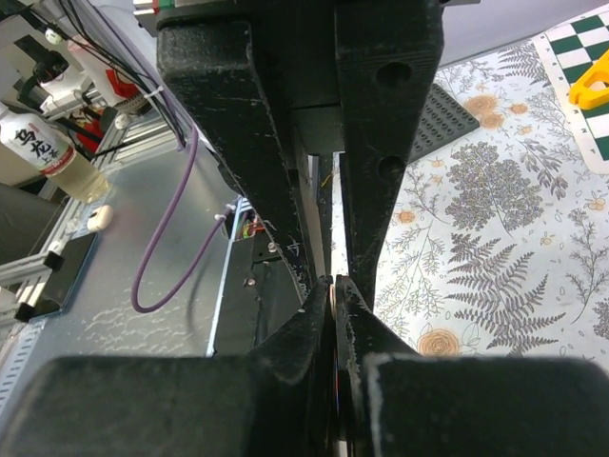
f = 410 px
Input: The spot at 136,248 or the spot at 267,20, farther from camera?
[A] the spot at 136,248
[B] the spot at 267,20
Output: [A]
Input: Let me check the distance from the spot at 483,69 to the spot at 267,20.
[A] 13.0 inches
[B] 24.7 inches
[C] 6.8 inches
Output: [B]
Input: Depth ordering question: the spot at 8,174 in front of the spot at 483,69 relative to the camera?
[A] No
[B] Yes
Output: [A]
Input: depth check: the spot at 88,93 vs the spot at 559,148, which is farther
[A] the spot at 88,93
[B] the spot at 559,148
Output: [A]
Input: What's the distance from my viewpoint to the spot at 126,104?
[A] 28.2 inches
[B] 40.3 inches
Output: [B]
